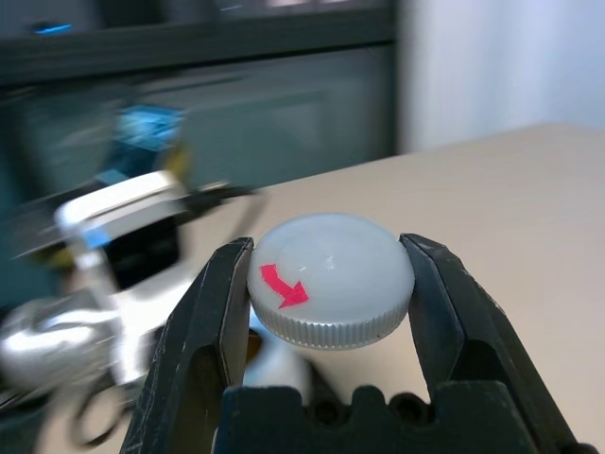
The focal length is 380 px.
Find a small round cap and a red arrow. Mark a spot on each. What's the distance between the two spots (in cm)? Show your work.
Small round cap: at (331, 274), depth ≈ 11.3 cm
Red arrow: at (295, 295), depth ≈ 10.8 cm
Gap across the image ≈ 1.2 cm
Depth gap = 11.3 - 10.8 = 0.5 cm
Straight-line distance = √(gap across the image² + depth gap²) = √(1.2² + 0.5²) = 1.3 cm
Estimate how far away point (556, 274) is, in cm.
44.0
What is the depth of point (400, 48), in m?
1.53
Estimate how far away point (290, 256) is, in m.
0.12
